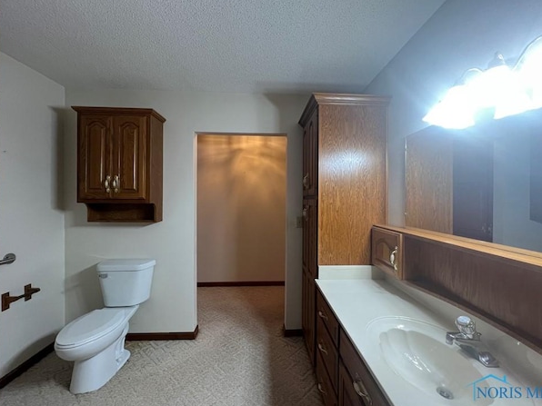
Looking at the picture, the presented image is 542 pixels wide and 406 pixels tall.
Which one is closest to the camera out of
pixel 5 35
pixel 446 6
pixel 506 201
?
pixel 506 201

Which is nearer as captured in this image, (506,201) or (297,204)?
(506,201)

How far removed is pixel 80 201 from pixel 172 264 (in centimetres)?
93

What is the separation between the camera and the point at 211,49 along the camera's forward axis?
1697mm

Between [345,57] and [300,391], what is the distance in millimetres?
2385

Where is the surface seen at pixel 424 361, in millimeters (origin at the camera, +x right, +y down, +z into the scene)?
(632, 654, 1007)

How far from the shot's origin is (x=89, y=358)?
1.76 m

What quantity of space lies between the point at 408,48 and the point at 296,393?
242 cm

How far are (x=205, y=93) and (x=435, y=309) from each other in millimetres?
2450

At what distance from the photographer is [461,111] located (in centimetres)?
105

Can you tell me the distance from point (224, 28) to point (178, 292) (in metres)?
2.21

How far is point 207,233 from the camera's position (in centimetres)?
379

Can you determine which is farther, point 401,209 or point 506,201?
point 401,209

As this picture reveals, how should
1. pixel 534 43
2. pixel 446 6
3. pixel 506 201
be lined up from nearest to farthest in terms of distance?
pixel 534 43
pixel 506 201
pixel 446 6

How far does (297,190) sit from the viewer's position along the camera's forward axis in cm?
241

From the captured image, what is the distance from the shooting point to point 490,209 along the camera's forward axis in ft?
3.18

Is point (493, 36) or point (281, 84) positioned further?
point (281, 84)

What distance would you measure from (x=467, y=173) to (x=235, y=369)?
2.04m

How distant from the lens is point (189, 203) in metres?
2.40

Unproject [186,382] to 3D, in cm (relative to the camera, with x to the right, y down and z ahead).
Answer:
(-61, 132, 185)

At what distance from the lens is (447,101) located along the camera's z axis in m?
1.10

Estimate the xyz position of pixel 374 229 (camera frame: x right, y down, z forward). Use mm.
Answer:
(739, 186, 1743)

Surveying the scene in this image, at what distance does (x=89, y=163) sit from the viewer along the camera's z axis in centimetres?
207
